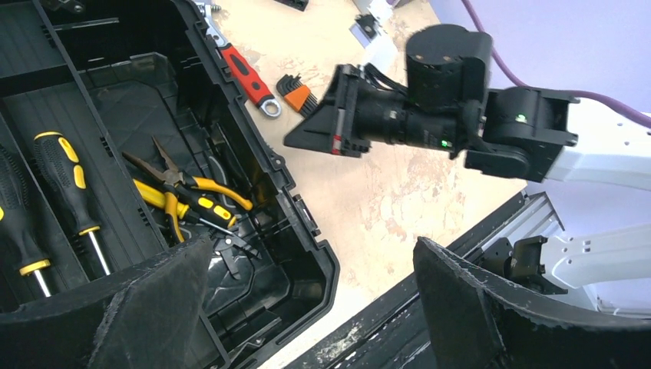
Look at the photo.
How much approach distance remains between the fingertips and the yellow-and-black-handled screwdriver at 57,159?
10.3 centimetres
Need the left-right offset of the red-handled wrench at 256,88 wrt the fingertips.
left by 10.3 centimetres
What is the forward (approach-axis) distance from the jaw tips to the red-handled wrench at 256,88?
36.6 centimetres
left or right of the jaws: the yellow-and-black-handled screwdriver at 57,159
left
